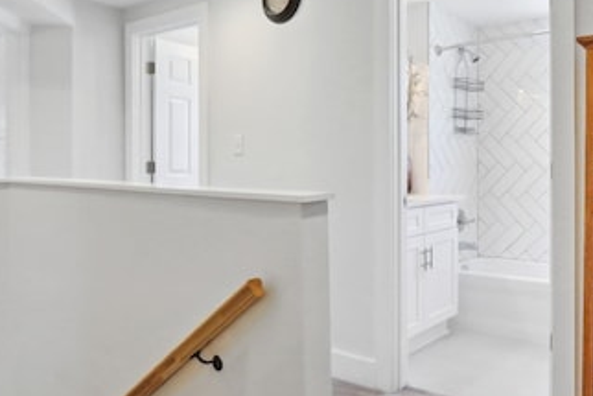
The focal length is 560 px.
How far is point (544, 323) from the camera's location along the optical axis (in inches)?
145

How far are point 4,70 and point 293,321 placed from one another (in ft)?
11.5

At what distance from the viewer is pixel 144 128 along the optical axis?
457 cm

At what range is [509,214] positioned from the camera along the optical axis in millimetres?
4748

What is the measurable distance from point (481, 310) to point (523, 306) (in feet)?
1.07

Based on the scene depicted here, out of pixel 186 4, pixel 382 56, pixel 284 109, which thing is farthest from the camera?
pixel 186 4

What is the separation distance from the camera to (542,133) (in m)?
4.50

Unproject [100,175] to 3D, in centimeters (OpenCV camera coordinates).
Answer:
(-147, -18, 449)

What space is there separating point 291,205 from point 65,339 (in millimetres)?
1842

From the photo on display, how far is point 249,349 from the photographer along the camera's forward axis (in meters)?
2.09

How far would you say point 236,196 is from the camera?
2.09 meters

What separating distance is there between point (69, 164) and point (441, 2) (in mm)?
3056

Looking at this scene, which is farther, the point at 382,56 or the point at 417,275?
the point at 417,275

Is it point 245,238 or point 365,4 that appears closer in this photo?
point 245,238

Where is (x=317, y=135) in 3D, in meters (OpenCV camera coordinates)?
(0.13, -0.36, 3.19)

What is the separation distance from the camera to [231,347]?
2167 mm

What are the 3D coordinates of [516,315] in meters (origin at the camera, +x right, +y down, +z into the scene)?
(1.55, 0.83, 3.81)

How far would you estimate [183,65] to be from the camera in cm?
477

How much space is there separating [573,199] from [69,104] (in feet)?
11.6

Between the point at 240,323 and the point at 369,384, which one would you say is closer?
the point at 240,323

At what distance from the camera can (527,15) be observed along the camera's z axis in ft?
14.5

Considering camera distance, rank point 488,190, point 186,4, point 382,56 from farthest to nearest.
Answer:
point 488,190, point 186,4, point 382,56

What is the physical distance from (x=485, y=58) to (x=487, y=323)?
235cm
